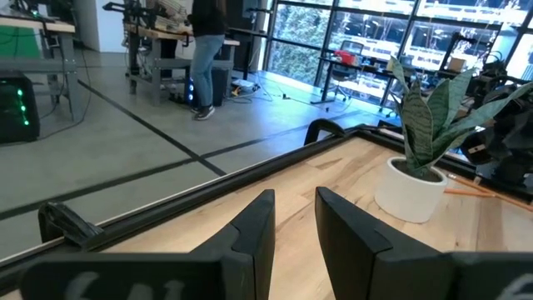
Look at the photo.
Measured along the approach axis, the fingertips are short of the potted plant at x=410, y=190 by eleven inches.
Taken left-right from the claw, the potted plant at x=410, y=190 is located eight inches right.
